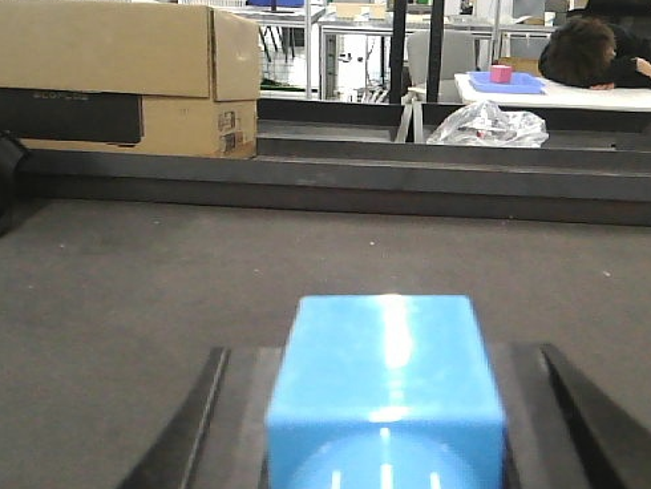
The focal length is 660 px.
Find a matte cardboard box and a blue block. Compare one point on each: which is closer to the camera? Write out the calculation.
Matte cardboard box: at (63, 60), depth: about 94.5 cm
Blue block: at (384, 421), depth: about 7.7 cm
Comparison: 7.7 < 94.5
Closer to the camera: blue block
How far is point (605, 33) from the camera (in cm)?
220.2
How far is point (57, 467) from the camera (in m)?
0.47
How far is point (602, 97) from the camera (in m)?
2.06
